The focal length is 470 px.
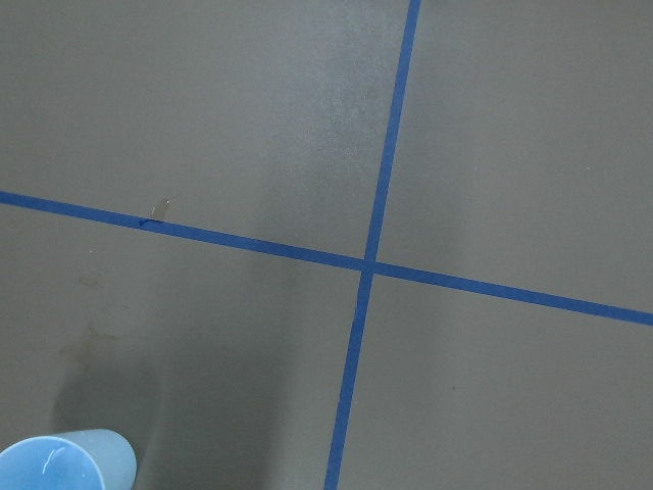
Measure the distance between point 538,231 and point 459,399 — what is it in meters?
0.16

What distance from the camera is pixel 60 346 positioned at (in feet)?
1.22

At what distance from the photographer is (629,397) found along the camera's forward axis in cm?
38.8

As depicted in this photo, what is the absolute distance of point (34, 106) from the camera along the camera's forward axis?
0.41 meters

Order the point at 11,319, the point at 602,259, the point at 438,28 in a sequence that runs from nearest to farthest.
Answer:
1. the point at 11,319
2. the point at 602,259
3. the point at 438,28

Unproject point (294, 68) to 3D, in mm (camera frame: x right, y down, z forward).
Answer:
(-30, -160, 431)

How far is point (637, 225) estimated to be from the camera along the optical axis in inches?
16.45

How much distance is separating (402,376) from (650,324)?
0.721 feet

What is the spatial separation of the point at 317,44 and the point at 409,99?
0.327 ft

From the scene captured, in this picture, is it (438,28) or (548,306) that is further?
(438,28)

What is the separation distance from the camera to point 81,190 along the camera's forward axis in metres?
0.40

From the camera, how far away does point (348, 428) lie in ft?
1.22

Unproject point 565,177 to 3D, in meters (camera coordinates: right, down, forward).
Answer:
(0.215, -0.060, 0.423)

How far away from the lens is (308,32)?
439 mm

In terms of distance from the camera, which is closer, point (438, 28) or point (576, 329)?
point (576, 329)

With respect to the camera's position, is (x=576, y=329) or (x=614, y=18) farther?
(x=614, y=18)

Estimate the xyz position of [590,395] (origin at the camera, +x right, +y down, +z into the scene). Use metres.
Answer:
(0.217, 0.126, 0.387)

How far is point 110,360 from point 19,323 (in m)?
0.08

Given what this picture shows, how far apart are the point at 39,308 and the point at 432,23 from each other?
0.43m

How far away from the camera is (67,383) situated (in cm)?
36.8

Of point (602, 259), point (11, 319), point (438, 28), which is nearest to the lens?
point (11, 319)

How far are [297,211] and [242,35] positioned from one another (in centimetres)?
17.6

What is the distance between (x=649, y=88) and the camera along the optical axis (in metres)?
0.45
